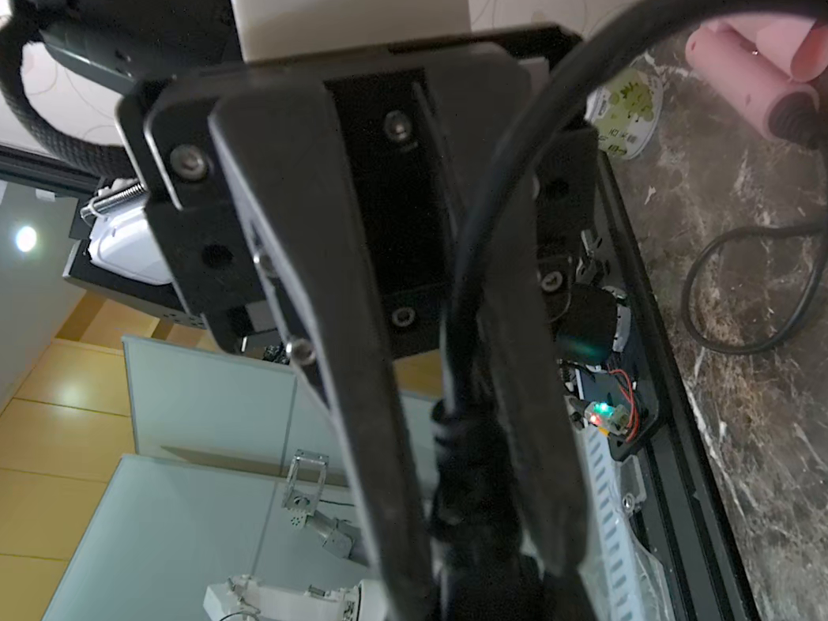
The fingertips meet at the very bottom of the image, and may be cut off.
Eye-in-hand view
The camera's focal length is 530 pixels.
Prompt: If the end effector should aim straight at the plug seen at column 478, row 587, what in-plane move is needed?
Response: left by 0.1 inches, up by 0.6 inches

